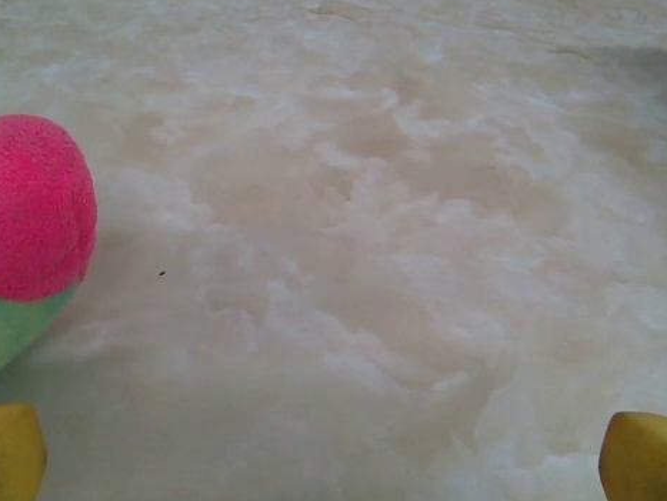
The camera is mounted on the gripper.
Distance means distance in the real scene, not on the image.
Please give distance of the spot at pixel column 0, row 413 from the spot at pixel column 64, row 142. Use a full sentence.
The distance separating the spot at pixel column 0, row 413 and the spot at pixel column 64, row 142 is roughly 72 mm.

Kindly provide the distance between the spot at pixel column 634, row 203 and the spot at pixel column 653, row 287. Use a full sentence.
The estimated distance from the spot at pixel column 653, row 287 to the spot at pixel column 634, row 203 is 53 mm.

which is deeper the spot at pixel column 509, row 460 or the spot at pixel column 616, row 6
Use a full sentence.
Comparing the spot at pixel column 509, row 460 with the spot at pixel column 616, row 6, the object at greater depth is the spot at pixel column 616, row 6.

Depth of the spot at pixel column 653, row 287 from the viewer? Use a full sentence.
The depth of the spot at pixel column 653, row 287 is 230 mm.

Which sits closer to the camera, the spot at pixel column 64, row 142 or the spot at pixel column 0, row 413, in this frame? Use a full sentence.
The spot at pixel column 64, row 142 and the spot at pixel column 0, row 413 differ in depth, and the closer of them is the spot at pixel column 0, row 413.

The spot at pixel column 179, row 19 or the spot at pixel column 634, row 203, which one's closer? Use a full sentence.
Weighing the spot at pixel column 634, row 203 against the spot at pixel column 179, row 19 for camera distance, the nearer is the spot at pixel column 634, row 203.

